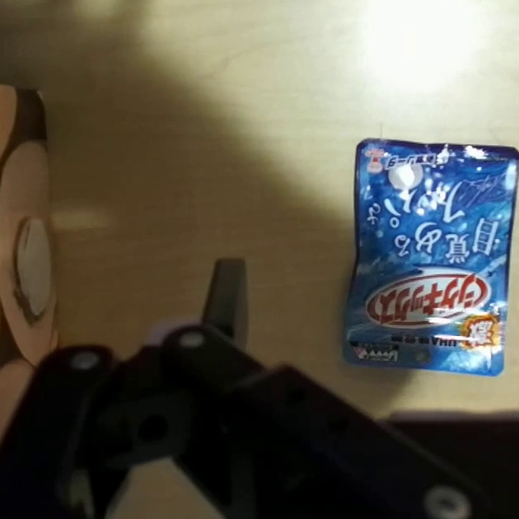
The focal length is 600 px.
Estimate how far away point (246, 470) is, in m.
0.097
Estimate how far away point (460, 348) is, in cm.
32.0
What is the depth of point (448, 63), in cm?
30.8
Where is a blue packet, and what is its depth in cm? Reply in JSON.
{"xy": [434, 188], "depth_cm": 30.8}
